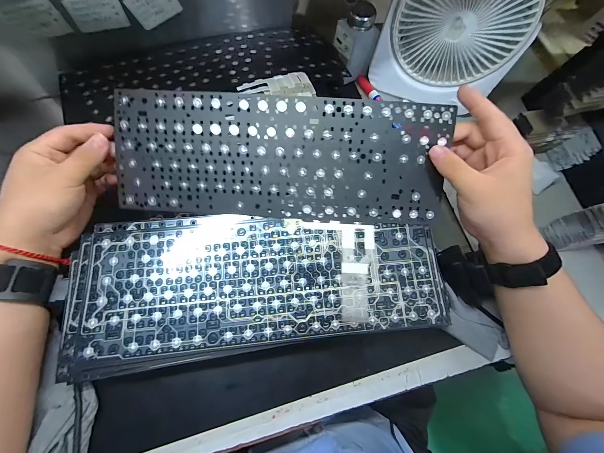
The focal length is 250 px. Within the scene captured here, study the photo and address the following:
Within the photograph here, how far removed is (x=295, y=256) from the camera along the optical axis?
26.4cm

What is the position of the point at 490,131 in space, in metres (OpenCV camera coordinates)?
(0.178, -0.089, 0.239)

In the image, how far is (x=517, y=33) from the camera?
1.062 feet

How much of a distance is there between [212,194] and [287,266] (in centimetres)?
10.9

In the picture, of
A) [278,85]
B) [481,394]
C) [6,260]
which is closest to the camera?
[6,260]

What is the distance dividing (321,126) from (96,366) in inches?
12.04

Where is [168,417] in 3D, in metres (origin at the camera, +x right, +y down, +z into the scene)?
(-0.130, 0.185, 0.247)

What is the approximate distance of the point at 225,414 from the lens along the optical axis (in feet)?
0.85

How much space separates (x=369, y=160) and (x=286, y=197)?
92 mm

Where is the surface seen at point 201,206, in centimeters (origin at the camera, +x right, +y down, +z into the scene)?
(-10.7, -2.2, 27.2)

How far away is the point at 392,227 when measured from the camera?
27.4 cm

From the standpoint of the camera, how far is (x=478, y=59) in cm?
36.6

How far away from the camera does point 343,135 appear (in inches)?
10.10

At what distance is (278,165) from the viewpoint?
26.0cm

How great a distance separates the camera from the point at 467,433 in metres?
1.08

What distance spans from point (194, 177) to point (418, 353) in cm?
32.4

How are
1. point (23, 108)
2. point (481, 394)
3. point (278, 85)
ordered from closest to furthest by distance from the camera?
1. point (278, 85)
2. point (23, 108)
3. point (481, 394)

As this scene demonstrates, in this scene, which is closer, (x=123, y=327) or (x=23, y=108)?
(x=123, y=327)

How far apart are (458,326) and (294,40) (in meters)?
0.47

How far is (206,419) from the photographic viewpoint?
25.4 cm

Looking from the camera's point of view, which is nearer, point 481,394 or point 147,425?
point 147,425

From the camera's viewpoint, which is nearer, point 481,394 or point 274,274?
point 274,274

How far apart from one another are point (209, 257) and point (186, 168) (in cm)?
9.6
